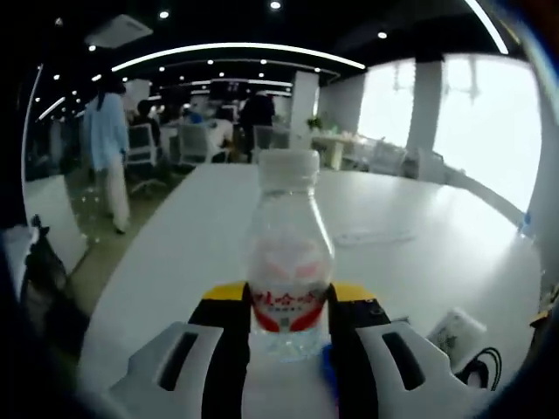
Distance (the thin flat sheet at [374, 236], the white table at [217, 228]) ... 0.37 m.
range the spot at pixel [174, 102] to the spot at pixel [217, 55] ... 2.47 m.
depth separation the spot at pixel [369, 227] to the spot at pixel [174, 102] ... 1.83 m.
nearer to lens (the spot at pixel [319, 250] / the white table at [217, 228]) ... The spot at pixel [319, 250].
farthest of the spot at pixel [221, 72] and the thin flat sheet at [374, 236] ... The spot at pixel [221, 72].
